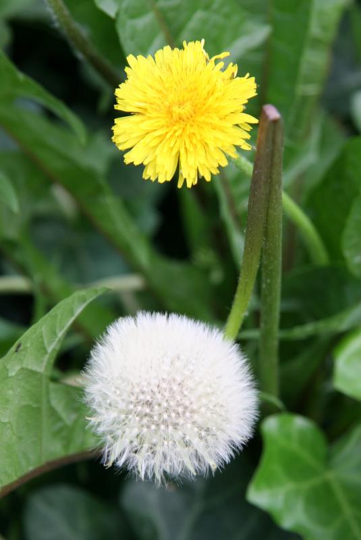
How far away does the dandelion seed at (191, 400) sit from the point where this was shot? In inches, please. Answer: About 9.8 in from the camera.
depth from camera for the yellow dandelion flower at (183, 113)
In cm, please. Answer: The camera is 25.1 cm from the yellow dandelion flower at (183, 113).
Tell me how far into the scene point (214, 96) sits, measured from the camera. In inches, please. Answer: Its depth is about 9.8 in.
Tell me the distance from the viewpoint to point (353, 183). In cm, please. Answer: Roughly 36.4 cm.
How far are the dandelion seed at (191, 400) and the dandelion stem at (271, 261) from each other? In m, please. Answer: Straight line: 0.047 m.
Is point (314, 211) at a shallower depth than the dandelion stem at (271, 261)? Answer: no
